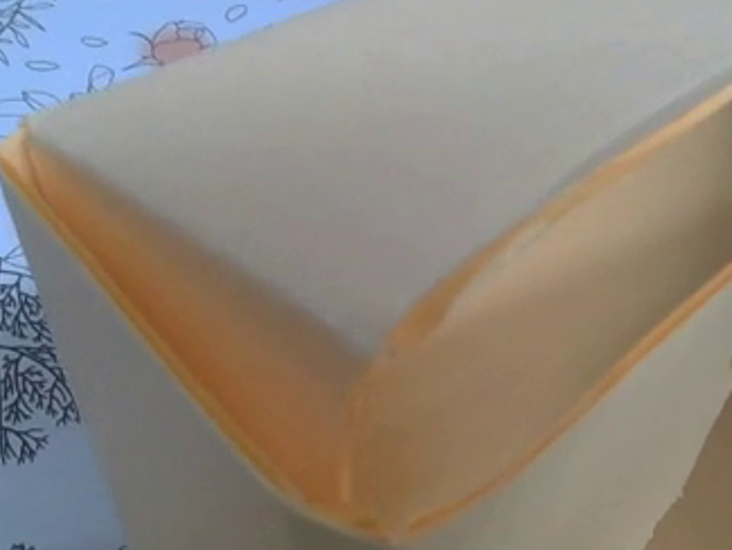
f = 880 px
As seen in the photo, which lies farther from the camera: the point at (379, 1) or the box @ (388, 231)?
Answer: the point at (379, 1)
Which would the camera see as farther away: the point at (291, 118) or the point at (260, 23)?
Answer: the point at (260, 23)
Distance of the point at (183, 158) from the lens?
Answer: 6.7 cm
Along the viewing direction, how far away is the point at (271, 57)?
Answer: 7.9 cm
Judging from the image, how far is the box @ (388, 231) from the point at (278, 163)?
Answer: 1.2 cm
